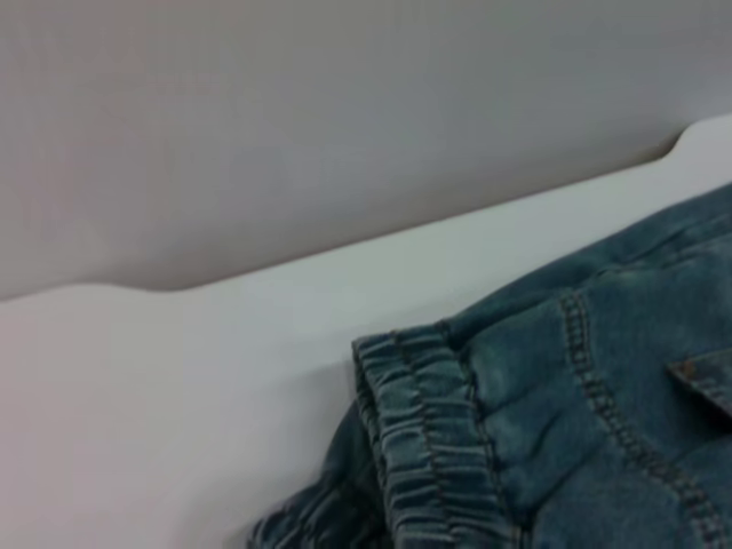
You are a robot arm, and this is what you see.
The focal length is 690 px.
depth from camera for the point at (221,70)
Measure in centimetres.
29.6 centimetres
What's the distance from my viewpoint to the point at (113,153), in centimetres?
30.5 centimetres
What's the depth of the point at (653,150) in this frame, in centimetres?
47.9 centimetres
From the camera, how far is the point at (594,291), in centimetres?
32.7 centimetres
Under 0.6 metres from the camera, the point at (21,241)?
yes
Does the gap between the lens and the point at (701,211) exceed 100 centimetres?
no
